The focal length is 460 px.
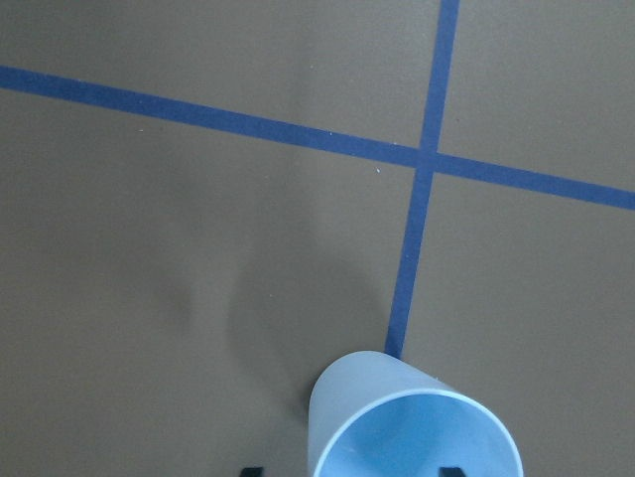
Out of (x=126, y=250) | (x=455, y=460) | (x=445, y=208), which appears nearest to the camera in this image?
(x=455, y=460)

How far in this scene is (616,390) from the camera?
0.264 m

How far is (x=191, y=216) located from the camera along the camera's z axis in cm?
22.5

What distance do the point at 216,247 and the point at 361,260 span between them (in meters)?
0.074

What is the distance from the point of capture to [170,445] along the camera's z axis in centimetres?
22.9

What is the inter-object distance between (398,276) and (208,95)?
0.431 ft

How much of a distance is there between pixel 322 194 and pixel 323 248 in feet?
0.091

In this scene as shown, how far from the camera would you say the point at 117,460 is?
226 mm

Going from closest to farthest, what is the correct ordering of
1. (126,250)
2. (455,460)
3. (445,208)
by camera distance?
(455,460), (126,250), (445,208)

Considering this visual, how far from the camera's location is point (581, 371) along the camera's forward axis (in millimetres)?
260

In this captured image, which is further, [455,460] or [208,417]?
[208,417]

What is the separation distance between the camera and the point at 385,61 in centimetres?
23.4

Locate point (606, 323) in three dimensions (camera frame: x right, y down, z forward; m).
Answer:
(0.164, 0.047, 0.260)

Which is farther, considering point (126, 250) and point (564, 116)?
point (564, 116)

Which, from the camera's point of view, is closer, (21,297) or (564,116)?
(21,297)

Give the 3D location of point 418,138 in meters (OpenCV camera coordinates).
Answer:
(0.052, -0.053, 0.239)

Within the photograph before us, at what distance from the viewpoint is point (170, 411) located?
228 mm

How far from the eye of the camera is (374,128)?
0.772ft

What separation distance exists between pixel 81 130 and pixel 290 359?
0.489ft

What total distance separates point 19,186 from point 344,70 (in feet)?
0.540

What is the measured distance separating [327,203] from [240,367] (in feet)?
0.307

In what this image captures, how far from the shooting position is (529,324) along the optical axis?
0.832ft

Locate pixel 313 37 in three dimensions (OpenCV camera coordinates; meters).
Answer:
(-0.002, -0.101, 0.228)
